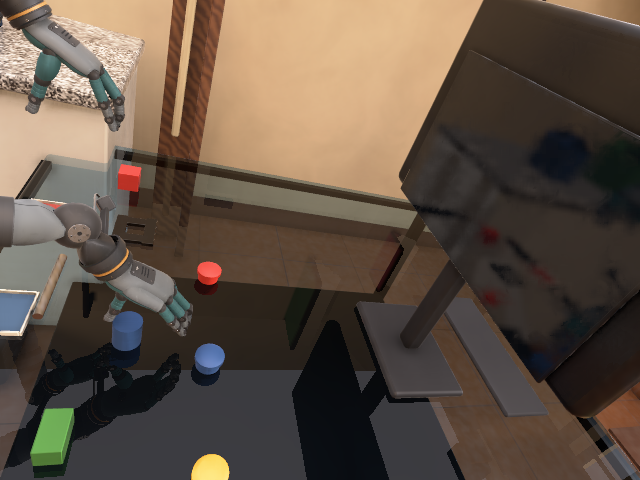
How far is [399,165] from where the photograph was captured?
7.857ft

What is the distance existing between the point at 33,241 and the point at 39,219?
0.031 m

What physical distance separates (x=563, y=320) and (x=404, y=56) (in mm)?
1781

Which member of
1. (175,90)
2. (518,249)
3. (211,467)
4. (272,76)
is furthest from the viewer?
(272,76)

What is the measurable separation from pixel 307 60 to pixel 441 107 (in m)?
1.237

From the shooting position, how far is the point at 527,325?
596mm

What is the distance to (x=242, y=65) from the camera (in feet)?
6.096

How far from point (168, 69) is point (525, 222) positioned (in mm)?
1485

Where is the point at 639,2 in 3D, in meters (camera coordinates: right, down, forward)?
(1.673, -1.243, 2.082)

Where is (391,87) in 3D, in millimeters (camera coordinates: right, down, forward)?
(374, -798, 2080)

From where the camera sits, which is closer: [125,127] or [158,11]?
[125,127]

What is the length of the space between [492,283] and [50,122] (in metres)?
1.128

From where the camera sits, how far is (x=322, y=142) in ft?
7.189

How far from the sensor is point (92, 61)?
61.3cm

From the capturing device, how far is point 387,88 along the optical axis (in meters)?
2.079

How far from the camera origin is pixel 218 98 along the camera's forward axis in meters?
1.927

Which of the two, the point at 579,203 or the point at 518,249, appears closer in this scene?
the point at 579,203

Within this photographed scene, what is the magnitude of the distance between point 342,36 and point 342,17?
79mm

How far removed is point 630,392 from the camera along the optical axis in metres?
2.279

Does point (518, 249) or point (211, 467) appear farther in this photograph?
point (518, 249)

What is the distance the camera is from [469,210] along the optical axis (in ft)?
2.429

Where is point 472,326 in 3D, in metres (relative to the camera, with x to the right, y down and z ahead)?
(0.408, 0.231, 1.063)

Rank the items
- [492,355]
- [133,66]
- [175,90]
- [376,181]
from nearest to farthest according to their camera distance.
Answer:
[492,355]
[133,66]
[175,90]
[376,181]
